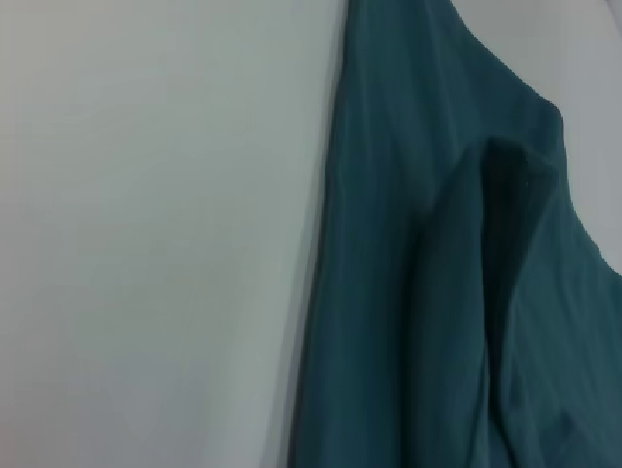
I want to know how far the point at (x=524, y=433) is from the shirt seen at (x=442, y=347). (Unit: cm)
10.9

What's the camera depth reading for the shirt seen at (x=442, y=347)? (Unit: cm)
27.9

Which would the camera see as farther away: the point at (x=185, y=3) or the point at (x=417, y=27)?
point at (x=417, y=27)

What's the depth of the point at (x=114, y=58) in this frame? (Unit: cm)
21.0

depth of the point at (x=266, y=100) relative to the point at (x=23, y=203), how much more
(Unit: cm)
10.1

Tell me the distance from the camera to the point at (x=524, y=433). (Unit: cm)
36.5

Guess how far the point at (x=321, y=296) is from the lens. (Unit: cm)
25.8

